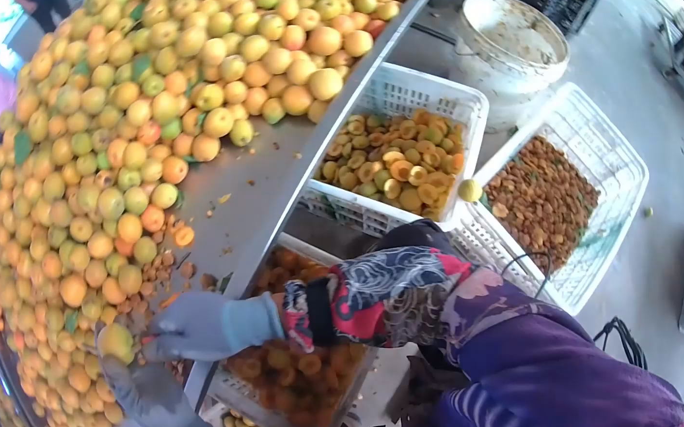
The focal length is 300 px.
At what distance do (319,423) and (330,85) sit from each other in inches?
23.25

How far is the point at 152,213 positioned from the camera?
1.332 ft

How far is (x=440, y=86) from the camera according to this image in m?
0.627

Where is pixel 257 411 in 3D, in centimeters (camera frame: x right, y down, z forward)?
(-17.3, 38.1, 46.8)

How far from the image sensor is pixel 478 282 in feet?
0.780

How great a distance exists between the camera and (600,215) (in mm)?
633

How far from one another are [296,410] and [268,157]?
47.3 cm

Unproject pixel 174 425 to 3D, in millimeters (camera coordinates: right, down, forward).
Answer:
(-175, 211, 207)

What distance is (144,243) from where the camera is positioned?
1.276ft

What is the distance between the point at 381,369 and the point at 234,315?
60.2 centimetres

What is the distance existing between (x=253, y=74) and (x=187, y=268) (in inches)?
12.35

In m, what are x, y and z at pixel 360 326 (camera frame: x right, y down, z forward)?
(0.015, 0.101, 0.251)

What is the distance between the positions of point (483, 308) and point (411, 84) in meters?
0.594

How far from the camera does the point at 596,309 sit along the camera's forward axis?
25.77 inches

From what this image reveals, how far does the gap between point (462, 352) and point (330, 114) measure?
12.87 inches

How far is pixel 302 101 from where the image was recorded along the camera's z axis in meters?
0.420

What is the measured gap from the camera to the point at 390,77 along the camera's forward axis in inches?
25.97

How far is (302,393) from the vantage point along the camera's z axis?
511 mm
